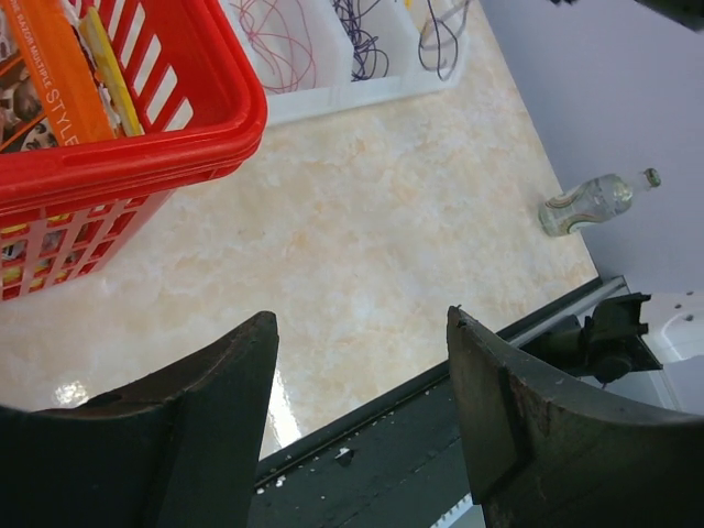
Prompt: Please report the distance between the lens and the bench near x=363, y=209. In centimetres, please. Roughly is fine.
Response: Around 50 centimetres.

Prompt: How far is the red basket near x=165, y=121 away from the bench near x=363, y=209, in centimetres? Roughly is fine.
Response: Around 31 centimetres.

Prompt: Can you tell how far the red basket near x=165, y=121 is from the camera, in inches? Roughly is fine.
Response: Around 8 inches.

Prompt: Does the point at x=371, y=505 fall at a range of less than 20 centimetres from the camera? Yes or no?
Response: No.

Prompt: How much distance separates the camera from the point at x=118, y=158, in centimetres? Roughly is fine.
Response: Around 13 centimetres.

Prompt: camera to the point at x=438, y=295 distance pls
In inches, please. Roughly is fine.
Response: Around 21 inches.

